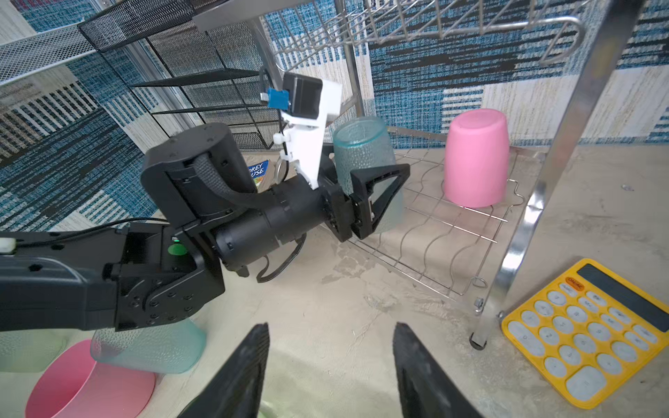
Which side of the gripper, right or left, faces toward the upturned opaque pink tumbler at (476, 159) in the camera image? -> right
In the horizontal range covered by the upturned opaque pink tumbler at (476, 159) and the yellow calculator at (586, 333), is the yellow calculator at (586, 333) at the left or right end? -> right
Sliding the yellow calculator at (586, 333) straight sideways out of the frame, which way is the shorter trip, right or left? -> right
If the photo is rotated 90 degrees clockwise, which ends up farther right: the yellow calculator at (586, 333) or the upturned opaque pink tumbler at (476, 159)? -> the upturned opaque pink tumbler
